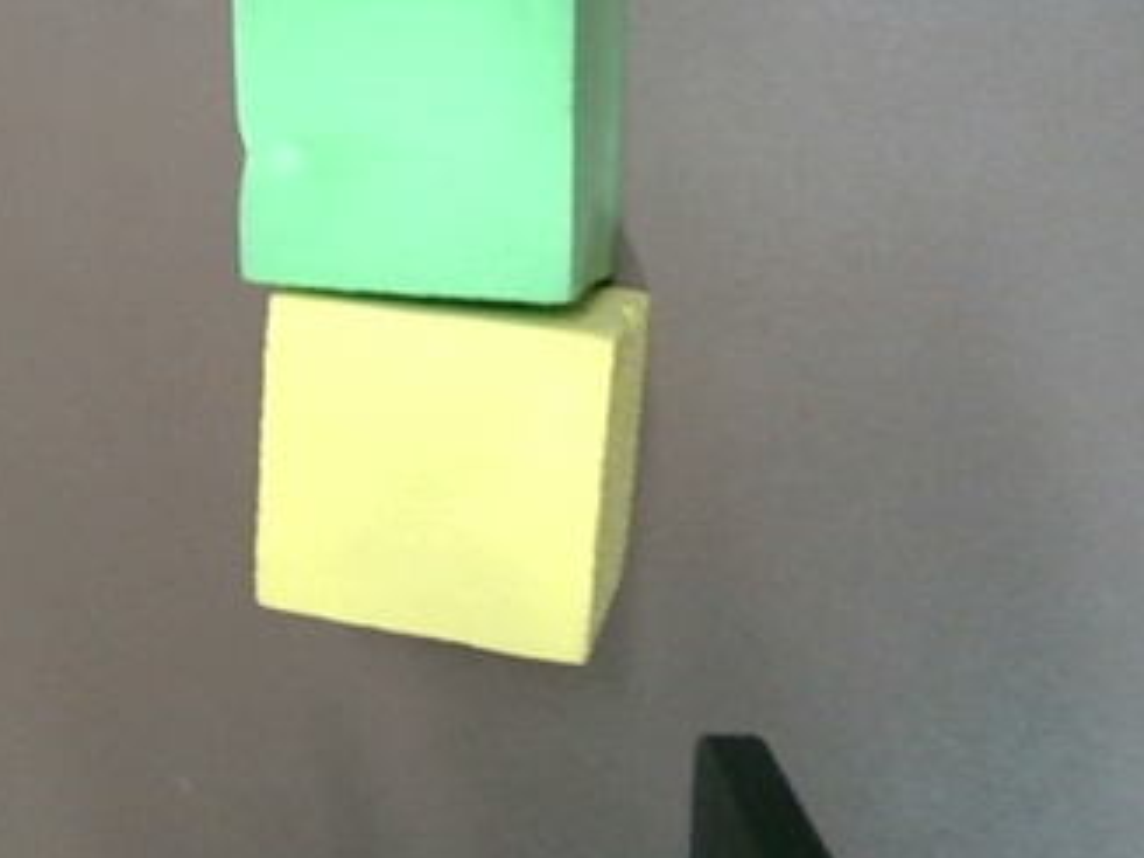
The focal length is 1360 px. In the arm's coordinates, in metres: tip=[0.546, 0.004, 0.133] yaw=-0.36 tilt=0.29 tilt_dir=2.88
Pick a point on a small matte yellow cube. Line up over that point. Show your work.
Small matte yellow cube: pixel (446, 439)
Where the gripper would land: (454, 583)
Offset right in the image ≈ -0.001 m
Offset up in the image ≈ 0.026 m
Image right, in the arm's axes = (cos(yaw), sin(yaw)) = (cos(-0.36), sin(-0.36)) = (0.936, -0.352)
Image up, in the arm's axes = (-sin(yaw), cos(yaw)) = (0.352, 0.936)
Move = offset right × image right + offset up × image up = -0.001 × (0.936, -0.352) + 0.026 × (0.352, 0.936) = (0.008, 0.025) m
Goal = tip + move = (0.546, 0.004) + (0.008, 0.025) = (0.554, 0.029) m
Length of the move = √(0.008² + 0.025²) = 0.026 m
Already lined up (within 0.02 m)? 0.026 ≥ 0.02, so no
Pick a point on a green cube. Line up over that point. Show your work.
Green cube: pixel (428, 89)
Where the gripper would land: (454, 583)
Offset right in the image ≈ -0.003 m
Offset up in the image ≈ 0.088 m
Image right, in the arm's axes = (cos(yaw), sin(yaw)) = (cos(-0.36), sin(-0.36)) = (0.936, -0.352)
Image up, in the arm's axes = (-sin(yaw), cos(yaw)) = (0.352, 0.936)
Move = offset right × image right + offset up × image up = -0.003 × (0.936, -0.352) + 0.088 × (0.352, 0.936) = (0.028, 0.083) m
Goal = tip + move = (0.546, 0.004) + (0.028, 0.083) = (0.574, 0.087) m
Length of the move = √(0.028² + 0.083²) = 0.088 m
Already lined up (within 0.02 m)? 0.088 ≥ 0.02, so no
